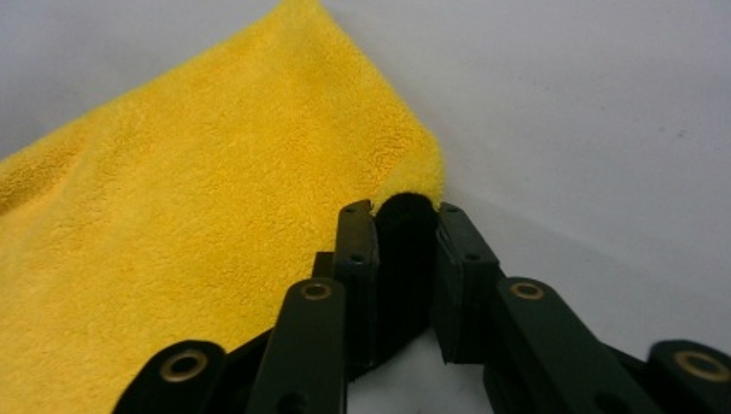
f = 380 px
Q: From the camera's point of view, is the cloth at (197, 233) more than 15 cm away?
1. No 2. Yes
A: 1.
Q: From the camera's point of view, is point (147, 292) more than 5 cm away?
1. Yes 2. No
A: 1.
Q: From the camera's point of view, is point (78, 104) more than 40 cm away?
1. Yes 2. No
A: 2.
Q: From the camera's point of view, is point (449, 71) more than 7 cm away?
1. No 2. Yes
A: 2.
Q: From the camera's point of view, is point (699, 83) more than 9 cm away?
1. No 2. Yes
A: 2.
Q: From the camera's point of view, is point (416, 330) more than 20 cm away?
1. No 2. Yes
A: 1.
